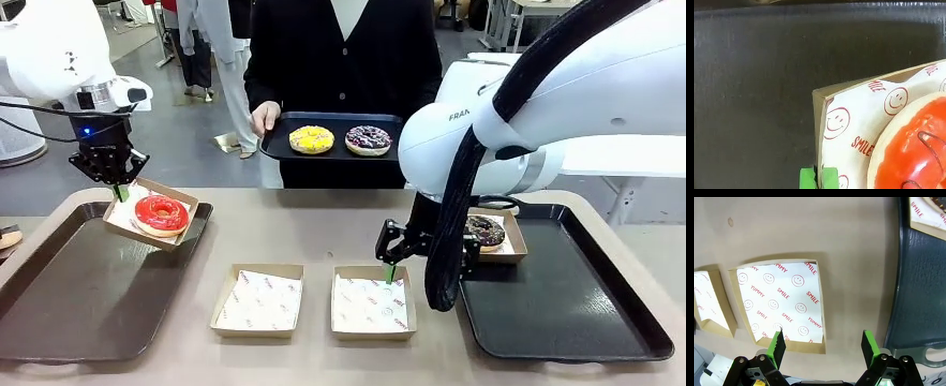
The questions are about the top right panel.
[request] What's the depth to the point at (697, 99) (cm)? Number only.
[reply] 25.9
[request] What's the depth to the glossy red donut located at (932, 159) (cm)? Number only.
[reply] 15.9
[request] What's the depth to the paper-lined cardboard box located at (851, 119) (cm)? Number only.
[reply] 16.0
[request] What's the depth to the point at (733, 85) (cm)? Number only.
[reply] 25.5
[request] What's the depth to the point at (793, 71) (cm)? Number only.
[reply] 25.1
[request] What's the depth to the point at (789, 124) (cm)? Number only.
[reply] 26.4
